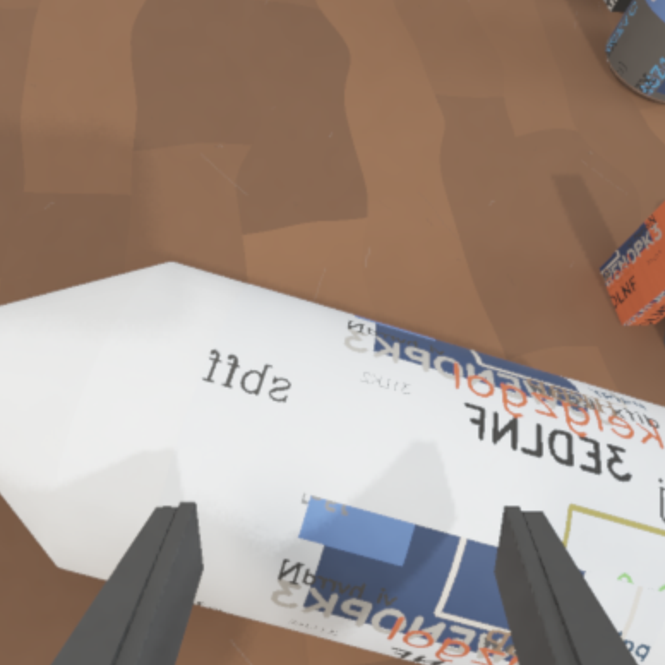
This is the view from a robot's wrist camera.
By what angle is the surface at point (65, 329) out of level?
approx. 32 deg
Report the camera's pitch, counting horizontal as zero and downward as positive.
approx. 61 deg
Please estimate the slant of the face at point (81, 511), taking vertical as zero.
approx. 38 deg
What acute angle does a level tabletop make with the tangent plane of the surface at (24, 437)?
approx. 47 deg
